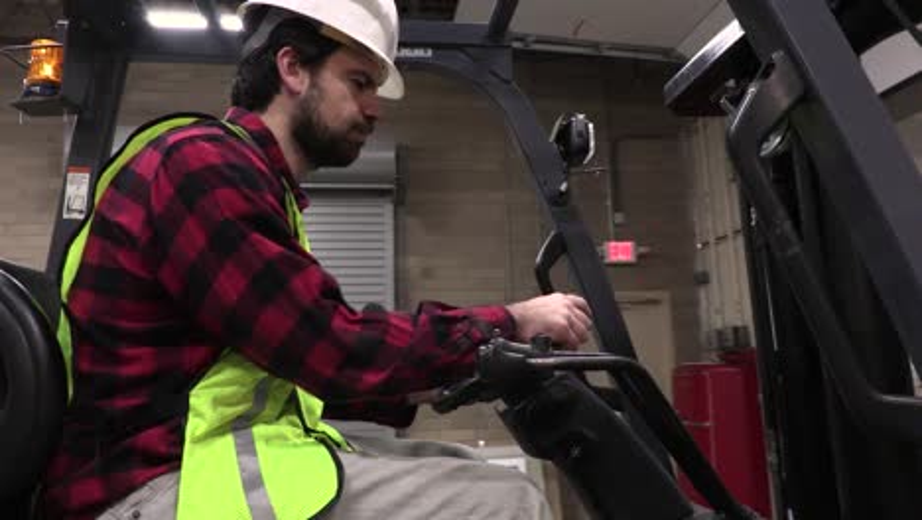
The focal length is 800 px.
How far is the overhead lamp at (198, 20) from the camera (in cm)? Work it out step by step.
Endpoints: (144, 17), (240, 20)
Real size ≈ 39.7 cm
Size in the image = √((240 − 144)² + (20 − 17)²) = 96 px
Depth = focal length × real size ÷ size in the image = 800 × 39.7 ÷ 96 = 330.8 cm
